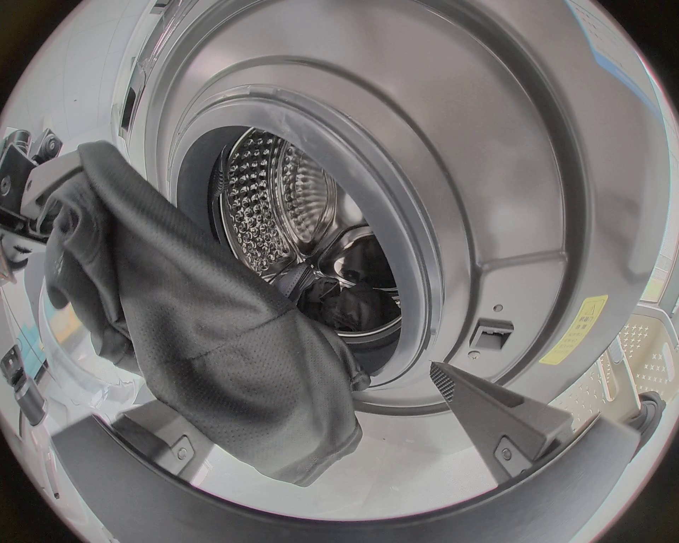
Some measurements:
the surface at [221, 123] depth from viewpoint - 8.2 cm.
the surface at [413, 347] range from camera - 11.3 cm.
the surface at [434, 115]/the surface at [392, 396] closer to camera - The surface at [434, 115].
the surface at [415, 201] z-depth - 7.0 cm.
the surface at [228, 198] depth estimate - 24.8 cm.
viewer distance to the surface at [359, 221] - 39.2 cm.
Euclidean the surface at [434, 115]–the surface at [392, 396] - 25.9 cm.
